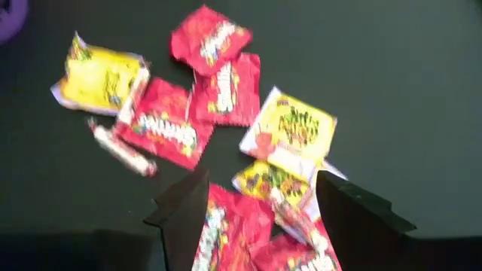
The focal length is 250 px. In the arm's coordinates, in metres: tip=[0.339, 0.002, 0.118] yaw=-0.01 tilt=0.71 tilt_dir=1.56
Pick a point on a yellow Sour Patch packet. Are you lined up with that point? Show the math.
Yellow Sour Patch packet: pixel (261, 177)
Where the gripper would land if lowered vertically: (256, 202)
Offset right in the image: about 0.006 m
Offset up in the image: about 0.021 m
Image right, in the arm's axes = (cos(yaw), sin(yaw)) = (cos(-0.01), sin(-0.01)) = (1.000, -0.010)
Image up, in the arm's axes = (-sin(yaw), cos(yaw)) = (0.010, 1.000)
Move = offset right * image right + offset up * image up = 0.006 * (1.000, -0.010) + 0.021 * (0.010, 1.000) = (0.006, 0.021) m
New position = tip + move = (0.339, 0.002) + (0.006, 0.021) = (0.345, 0.023) m
Distance to move = sqrt(0.006^2 + 0.021^2) = 0.022 m
Lined up (within 0.02 m)? 0.022 >= 0.02, so no
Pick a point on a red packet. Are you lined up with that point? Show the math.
Red packet: pixel (208, 40)
Where the gripper would land if lowered vertically: (256, 202)
Offset right in the image: about -0.050 m
Offset up in the image: about 0.170 m
Image right, in the arm's axes = (cos(yaw), sin(yaw)) = (cos(-0.01), sin(-0.01)) = (1.000, -0.010)
Image up, in the arm's axes = (-sin(yaw), cos(yaw)) = (0.010, 1.000)
Move = offset right * image right + offset up * image up = -0.050 * (1.000, -0.010) + 0.170 * (0.010, 1.000) = (-0.048, 0.171) m
New position = tip + move = (0.339, 0.002) + (-0.048, 0.171) = (0.291, 0.173) m
Distance to move = sqrt((-0.048)^2 + 0.171^2) = 0.178 m
Lined up (within 0.02 m)? 0.178 >= 0.02, so no
